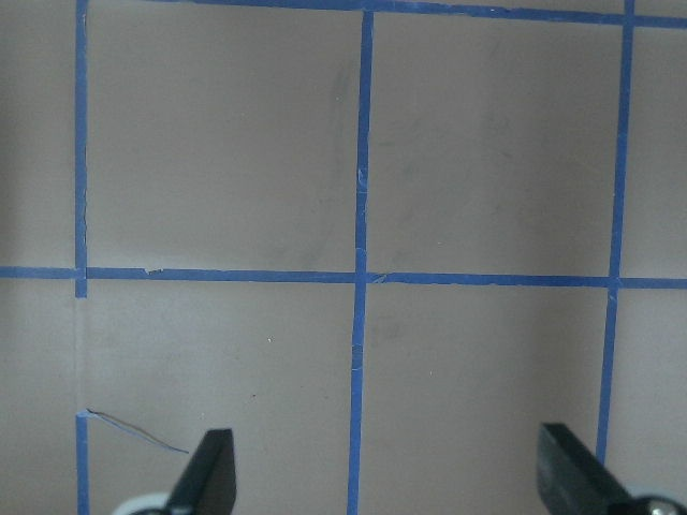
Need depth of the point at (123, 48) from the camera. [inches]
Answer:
16.7
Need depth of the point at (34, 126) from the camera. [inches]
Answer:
16.8
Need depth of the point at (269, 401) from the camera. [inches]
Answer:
18.0
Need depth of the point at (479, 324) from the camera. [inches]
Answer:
18.2
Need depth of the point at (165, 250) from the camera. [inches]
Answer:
17.3
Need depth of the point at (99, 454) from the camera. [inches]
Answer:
17.7
